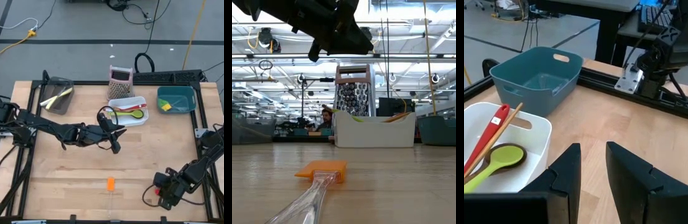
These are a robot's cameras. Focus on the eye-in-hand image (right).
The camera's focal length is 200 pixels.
How far are the tips of the gripper jaws from the red spoon located at (487,140)?
a) 17.0 in b) 71.9 in c) 34.9 in d) 8.2 in
d

Compute the depth of the green spoon located at (496,162) in camera coordinates.
a) 34.1 in b) 11.1 in c) 23.4 in d) 16.1 in
b

I'm the arm. In my wrist camera, how far is the green spoon located at (496,162) above or below where I'm pointing?
a) 4.1 in up b) 4.1 in down
b

